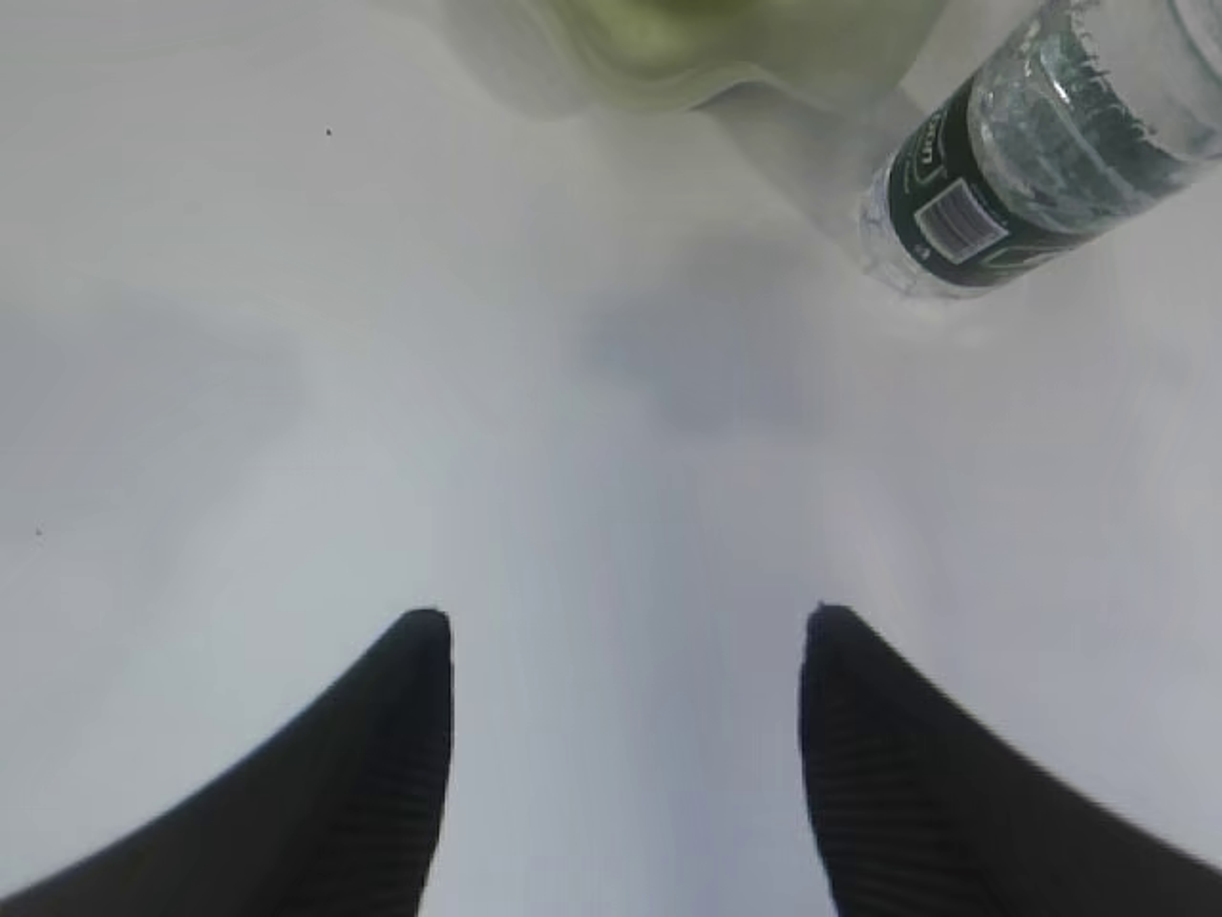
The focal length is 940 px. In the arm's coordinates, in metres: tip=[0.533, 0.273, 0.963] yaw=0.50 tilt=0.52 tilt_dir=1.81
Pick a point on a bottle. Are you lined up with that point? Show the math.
Bottle: at (1089, 119)
Going straight down, the gripper lands at: (534, 597)
Gap right in the picture ≈ 0.122 m
Gap up in the picture ≈ 0.118 m
Picture right, in the arm's axes = (cos(yaw), sin(yaw)) = (cos(0.50), sin(0.50)) = (0.878, 0.479)
Picture up, in the arm's axes = (-sin(yaw), cos(yaw)) = (-0.479, 0.878)
Move = gap right × picture right + gap up × picture up = 0.122 × (0.878, 0.479) + 0.118 × (-0.479, 0.878) = (0.051, 0.162) m
Goal = tip + move = (0.533, 0.273) + (0.051, 0.162) = (0.584, 0.435) m
Distance to move = √(0.051² + 0.162²) = 0.170 m
Lined up (within 0.02 m)? 0.170 ≥ 0.02, so no
